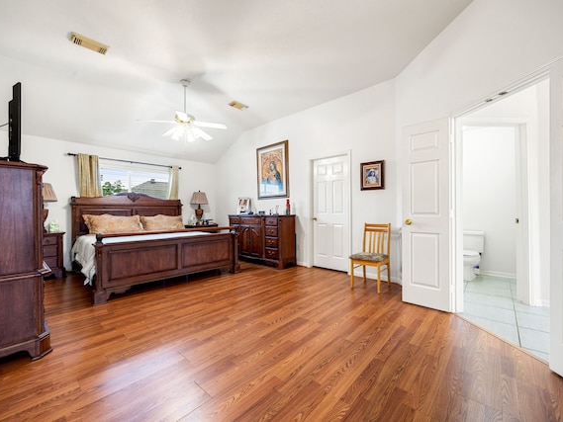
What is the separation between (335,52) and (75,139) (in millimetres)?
4778

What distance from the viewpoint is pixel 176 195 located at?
19.5 feet

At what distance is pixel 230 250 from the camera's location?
435 centimetres

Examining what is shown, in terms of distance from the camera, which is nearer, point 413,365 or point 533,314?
point 413,365

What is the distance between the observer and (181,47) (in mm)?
2917

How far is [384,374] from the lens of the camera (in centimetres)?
167

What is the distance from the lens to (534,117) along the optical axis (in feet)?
9.52

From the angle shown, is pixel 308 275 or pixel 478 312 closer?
pixel 478 312

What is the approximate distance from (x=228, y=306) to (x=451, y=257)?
2432 millimetres

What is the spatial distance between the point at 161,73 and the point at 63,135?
2500 mm

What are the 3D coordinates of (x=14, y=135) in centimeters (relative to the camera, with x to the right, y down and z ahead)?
(-194, -55, 177)

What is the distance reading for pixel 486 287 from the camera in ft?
11.9

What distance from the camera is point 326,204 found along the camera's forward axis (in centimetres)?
458

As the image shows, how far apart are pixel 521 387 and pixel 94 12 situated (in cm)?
445

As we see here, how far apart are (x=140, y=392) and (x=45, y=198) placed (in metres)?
4.18

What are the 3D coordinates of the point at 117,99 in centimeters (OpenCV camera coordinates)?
(-274, -186, 412)

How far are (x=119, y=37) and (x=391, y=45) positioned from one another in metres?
3.04

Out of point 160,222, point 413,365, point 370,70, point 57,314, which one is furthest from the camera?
point 160,222

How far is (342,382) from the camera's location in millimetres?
1582

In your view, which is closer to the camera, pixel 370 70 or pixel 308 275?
pixel 370 70

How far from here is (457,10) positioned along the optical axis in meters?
2.43

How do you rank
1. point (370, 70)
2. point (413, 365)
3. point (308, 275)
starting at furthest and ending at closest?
1. point (308, 275)
2. point (370, 70)
3. point (413, 365)

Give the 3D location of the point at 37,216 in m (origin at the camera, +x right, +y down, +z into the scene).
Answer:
(-1.80, 0.04, 1.80)
